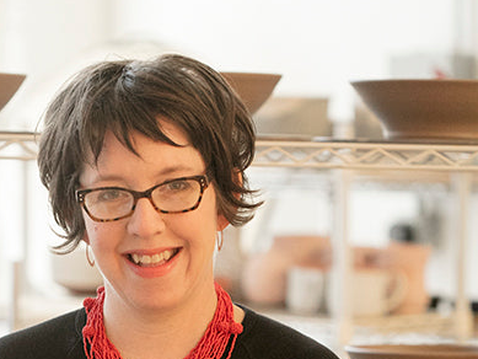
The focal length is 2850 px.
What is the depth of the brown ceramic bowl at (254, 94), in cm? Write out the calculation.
Edges: (221, 75), (281, 75)
Physical size ≈ 6.8 cm
Size in pixels = 281 − 221 = 60 px
Distance = focal length × physical size ÷ size in pixels = 2850 × 6.8 ÷ 60 = 323.0 cm
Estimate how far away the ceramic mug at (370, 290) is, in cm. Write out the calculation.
Edges: (325, 293), (404, 293)
Physical size ≈ 14.0 cm
Size in pixels = 404 − 325 = 79 px
Distance = focal length × physical size ÷ size in pixels = 2850 × 14.0 ÷ 79 = 505.1 cm
